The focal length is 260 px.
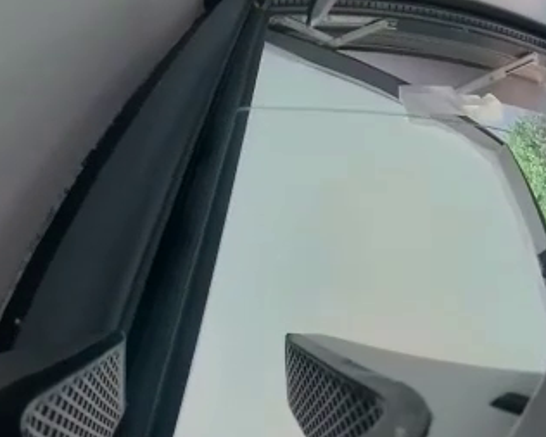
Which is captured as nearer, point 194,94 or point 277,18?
point 194,94

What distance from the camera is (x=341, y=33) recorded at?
497mm

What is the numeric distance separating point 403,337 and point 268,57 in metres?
0.58

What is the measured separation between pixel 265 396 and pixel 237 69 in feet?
1.08

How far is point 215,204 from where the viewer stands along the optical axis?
6.65 inches

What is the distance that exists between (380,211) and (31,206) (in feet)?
1.37

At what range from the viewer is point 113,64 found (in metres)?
0.23

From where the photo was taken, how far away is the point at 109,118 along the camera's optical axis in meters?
0.24

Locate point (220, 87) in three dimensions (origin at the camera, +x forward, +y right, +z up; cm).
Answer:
(23.3, -4.7, 12.9)

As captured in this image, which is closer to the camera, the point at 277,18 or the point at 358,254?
the point at 358,254

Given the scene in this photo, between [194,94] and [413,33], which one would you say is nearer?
[194,94]

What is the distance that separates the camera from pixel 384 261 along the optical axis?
1.110 ft

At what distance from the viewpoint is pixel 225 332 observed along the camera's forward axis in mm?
232

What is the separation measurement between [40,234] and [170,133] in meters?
0.14

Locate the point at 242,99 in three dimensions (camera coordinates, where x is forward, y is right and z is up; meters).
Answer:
(0.237, -0.026, 0.115)

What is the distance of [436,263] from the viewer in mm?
370

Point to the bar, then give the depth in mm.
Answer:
(184, 196), 163 mm

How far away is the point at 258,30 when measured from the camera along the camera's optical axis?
1.147 feet
